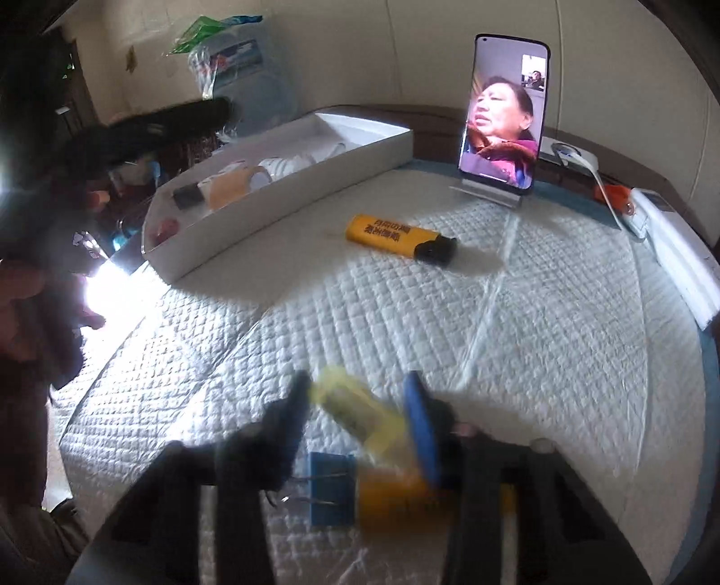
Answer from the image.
Pixel x=225, y=388 and the yellow lighter at x=396, y=235 sit about 14.5 cm from each other.
The distance of pixel x=196, y=112 from pixel x=575, y=225 is about 27.4 cm.
In this photo, of the yellow lighter at x=396, y=235 and pixel x=225, y=388, the one closer to the camera is pixel x=225, y=388.
